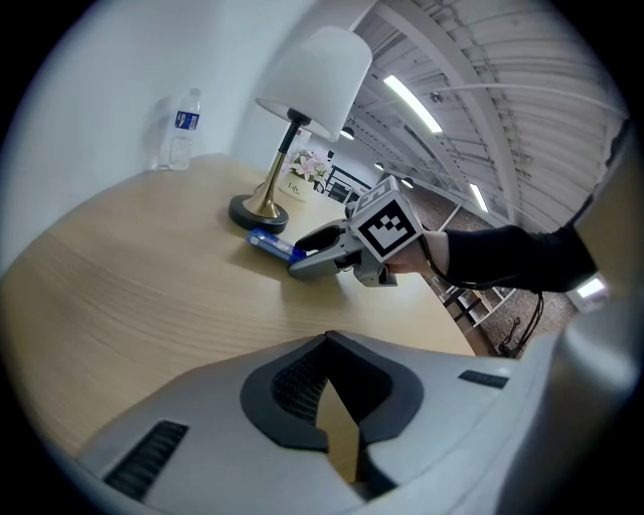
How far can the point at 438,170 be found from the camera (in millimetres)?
3662

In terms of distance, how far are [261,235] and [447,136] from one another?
14.187 ft

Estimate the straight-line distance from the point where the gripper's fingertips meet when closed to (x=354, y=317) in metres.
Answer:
0.125

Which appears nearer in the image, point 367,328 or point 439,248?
point 439,248

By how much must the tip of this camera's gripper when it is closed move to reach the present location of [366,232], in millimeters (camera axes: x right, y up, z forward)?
(36, 76, 44)

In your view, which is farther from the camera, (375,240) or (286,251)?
(286,251)

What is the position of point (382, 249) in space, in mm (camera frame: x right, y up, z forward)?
(64, 5, 162)

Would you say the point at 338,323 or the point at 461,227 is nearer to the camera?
the point at 338,323

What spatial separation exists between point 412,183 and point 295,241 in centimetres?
606.8

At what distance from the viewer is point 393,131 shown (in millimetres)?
3338

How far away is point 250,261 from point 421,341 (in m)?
0.344

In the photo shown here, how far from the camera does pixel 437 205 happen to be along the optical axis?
473.9cm

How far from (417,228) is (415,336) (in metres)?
0.231

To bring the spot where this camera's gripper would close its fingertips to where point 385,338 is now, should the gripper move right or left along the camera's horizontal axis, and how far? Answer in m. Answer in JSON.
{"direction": "right", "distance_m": 0.089}

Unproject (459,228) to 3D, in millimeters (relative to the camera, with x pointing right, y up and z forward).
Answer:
(4369, 845, 3945)

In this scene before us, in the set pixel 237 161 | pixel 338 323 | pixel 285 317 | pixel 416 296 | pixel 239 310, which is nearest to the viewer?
pixel 239 310

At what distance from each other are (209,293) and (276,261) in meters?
0.110

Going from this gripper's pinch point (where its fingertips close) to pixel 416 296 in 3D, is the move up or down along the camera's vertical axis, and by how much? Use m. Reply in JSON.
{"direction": "down", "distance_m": 0.069}

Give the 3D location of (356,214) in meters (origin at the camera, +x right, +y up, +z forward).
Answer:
(0.033, 0.041, 0.150)

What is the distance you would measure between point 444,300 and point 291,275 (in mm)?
3842

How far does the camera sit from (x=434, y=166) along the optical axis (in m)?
3.651

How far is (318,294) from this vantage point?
223mm

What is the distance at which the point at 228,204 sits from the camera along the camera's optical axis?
11.13 inches

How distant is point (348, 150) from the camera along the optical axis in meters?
5.479

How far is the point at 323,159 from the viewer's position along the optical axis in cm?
44.6

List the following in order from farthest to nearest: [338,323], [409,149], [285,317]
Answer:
[409,149]
[338,323]
[285,317]

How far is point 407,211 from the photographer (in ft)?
0.455
